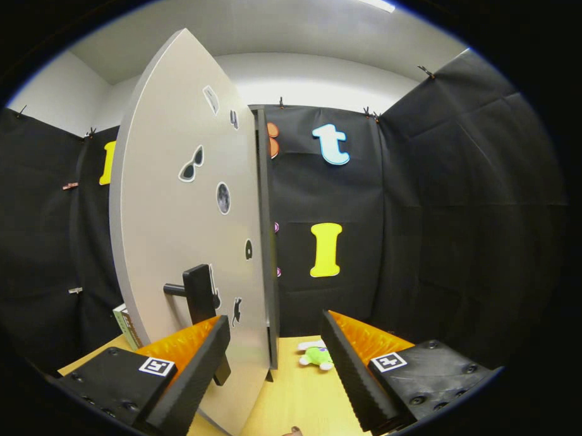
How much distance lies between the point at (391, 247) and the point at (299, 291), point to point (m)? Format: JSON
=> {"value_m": 0.585}
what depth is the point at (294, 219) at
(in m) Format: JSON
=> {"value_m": 1.034}
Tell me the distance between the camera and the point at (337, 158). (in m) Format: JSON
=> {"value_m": 1.081}
